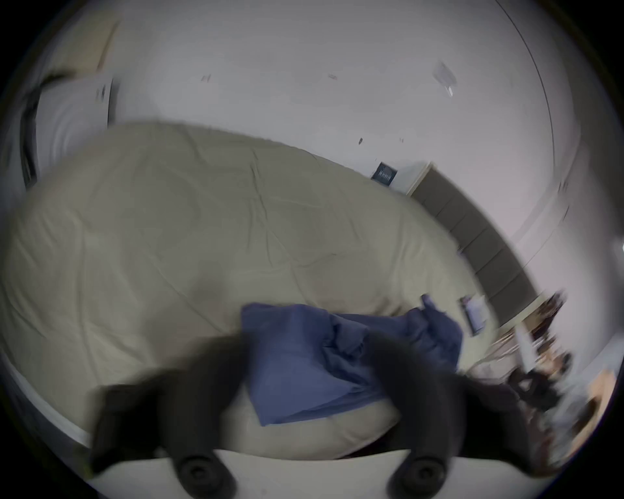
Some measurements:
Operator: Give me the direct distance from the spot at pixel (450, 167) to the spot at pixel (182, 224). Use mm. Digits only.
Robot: 1834
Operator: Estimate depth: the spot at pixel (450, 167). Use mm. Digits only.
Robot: 1210
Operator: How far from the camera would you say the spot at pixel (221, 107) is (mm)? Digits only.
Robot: 710
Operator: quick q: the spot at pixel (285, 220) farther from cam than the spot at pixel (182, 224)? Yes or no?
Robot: Yes.
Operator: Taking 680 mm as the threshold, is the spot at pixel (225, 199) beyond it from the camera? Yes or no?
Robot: No.
